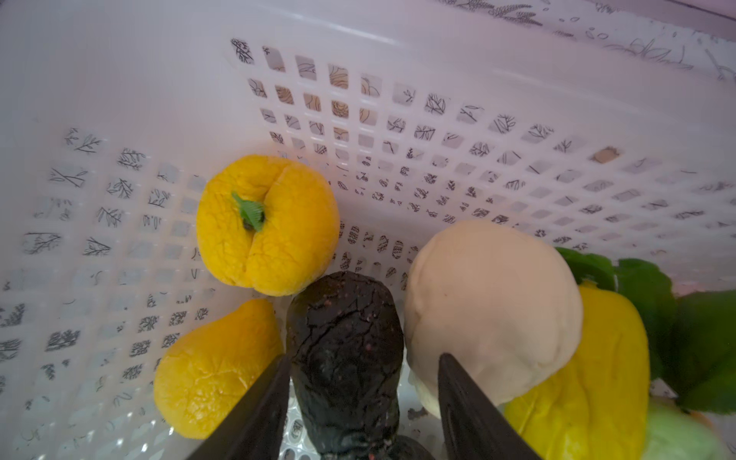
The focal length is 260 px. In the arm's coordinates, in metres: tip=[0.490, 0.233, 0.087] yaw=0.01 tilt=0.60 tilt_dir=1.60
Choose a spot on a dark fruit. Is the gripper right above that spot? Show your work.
Dark fruit: pixel (346, 330)
Spot straight below the gripper: (361, 363)
Gap right in the picture ≈ -0.006 m
Gap up in the picture ≈ 0.011 m
Picture right, in the arm's axes = (cos(yaw), sin(yaw)) = (cos(0.01), sin(0.01)) = (1.000, 0.010)
Picture up, in the arm's axes = (-sin(yaw), cos(yaw)) = (-0.010, 1.000)
Move = gap right × picture right + gap up × picture up = -0.006 × (1.000, 0.010) + 0.011 × (-0.010, 1.000) = (-0.006, 0.011) m
New position = tip + move = (0.490, 0.233) + (-0.006, 0.011) = (0.484, 0.244) m
Distance to move = √((-0.006)² + 0.011²) = 0.013 m
Lined up (within 0.02 m)? 0.013 < 0.02, so yes
